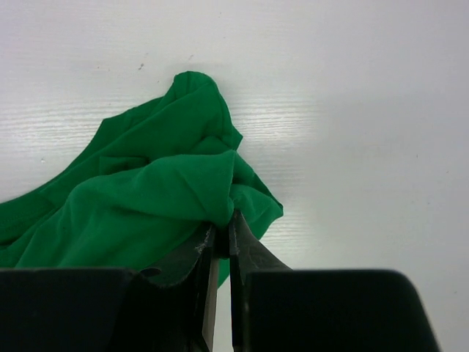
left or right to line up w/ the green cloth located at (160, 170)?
left
